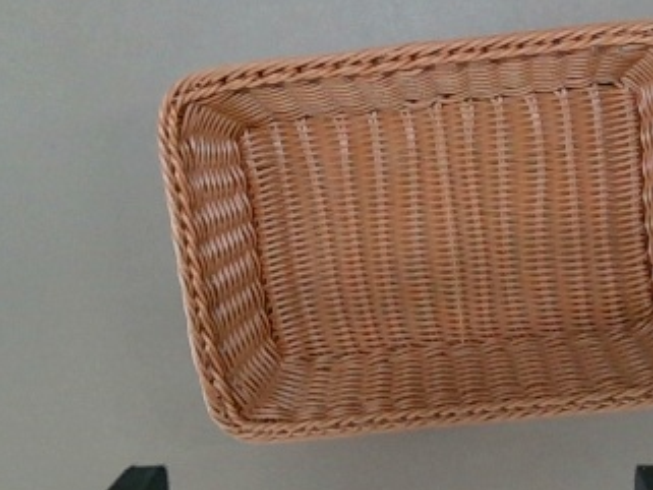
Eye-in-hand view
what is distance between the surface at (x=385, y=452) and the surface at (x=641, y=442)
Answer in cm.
18.7
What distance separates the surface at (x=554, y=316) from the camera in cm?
54.4
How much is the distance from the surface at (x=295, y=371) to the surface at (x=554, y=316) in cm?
18.7
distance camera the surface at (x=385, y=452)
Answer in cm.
58.9
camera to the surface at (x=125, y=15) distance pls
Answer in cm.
55.9
